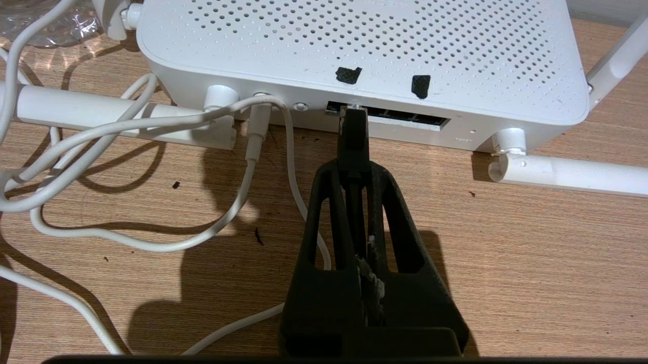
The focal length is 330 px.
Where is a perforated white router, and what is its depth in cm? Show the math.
Position in the image: (491, 47)
Edges: (157, 75), (583, 75)
Size in the image = 583 - 157 = 426 px
Actual size ~ 19.0 cm
Depth = focal length * actual size / size in the image = 330 * 19.0 / 426 = 14.7 cm
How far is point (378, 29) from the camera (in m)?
0.139
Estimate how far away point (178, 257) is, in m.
0.135
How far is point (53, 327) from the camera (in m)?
0.121
